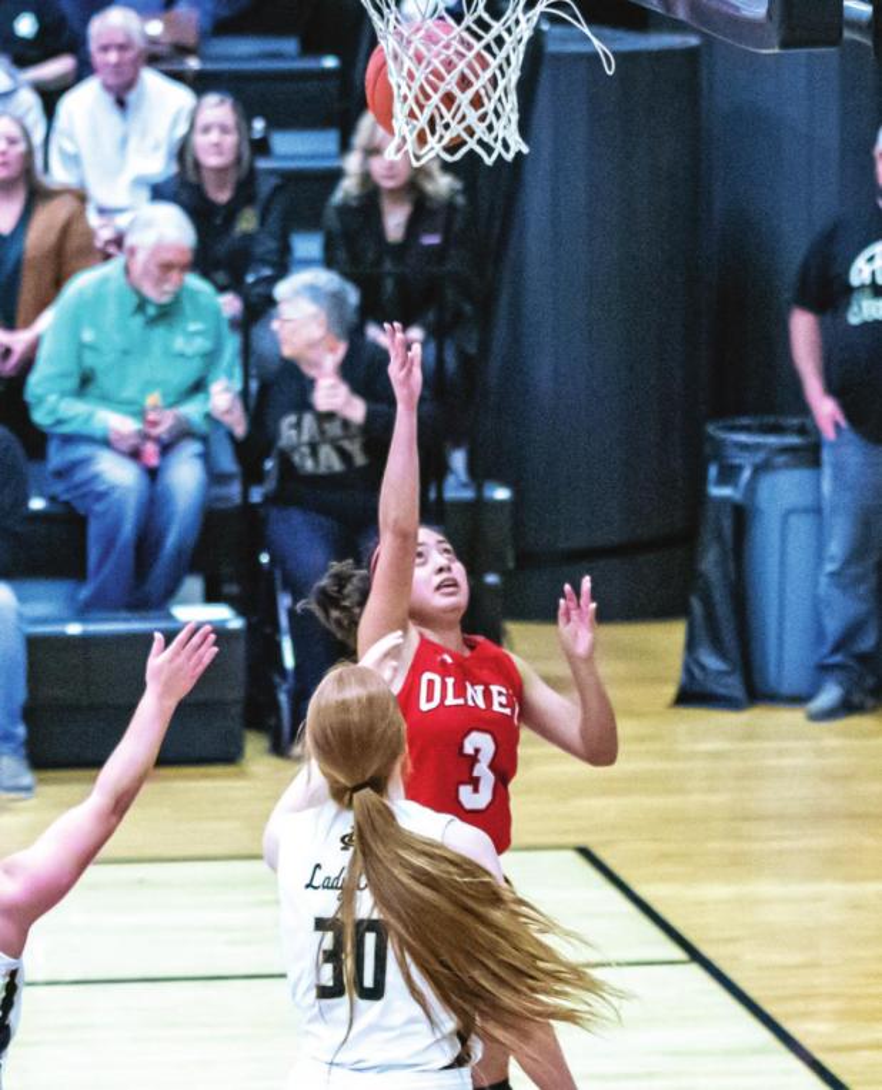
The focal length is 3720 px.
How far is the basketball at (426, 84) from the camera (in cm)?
859.0
